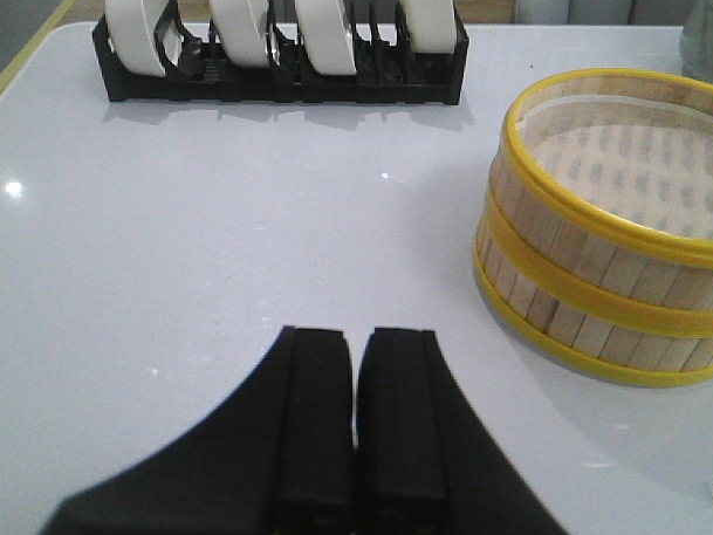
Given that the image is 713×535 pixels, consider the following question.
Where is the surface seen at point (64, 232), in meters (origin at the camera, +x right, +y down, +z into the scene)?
(-0.249, -0.030, 0.494)

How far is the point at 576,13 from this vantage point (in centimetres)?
95.9

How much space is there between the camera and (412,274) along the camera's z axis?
1.553 feet

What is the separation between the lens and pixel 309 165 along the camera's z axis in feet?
1.892

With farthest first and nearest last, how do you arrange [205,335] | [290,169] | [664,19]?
1. [664,19]
2. [290,169]
3. [205,335]

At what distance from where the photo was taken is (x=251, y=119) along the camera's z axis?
2.074 feet

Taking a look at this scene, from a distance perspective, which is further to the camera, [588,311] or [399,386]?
[588,311]

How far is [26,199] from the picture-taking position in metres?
0.522

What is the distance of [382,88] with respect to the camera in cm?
65.3

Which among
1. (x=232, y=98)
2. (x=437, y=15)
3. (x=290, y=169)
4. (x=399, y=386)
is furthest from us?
(x=232, y=98)

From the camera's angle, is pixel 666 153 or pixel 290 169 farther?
pixel 290 169

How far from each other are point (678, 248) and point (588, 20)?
2.613 feet

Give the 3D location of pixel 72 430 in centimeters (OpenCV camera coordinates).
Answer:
(-17.8, 10.1, 36.7)

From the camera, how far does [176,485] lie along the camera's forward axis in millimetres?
69

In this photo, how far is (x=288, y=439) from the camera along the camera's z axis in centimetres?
8.3

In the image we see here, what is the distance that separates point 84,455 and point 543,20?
0.885m

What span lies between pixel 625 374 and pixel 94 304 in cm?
38.6

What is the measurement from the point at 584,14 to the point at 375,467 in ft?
3.498

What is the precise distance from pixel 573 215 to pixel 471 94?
0.391 m

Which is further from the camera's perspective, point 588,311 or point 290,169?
point 290,169

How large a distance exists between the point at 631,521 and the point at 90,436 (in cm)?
32.7

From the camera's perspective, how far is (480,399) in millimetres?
392

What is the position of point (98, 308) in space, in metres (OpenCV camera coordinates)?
(-0.194, 0.031, 0.436)
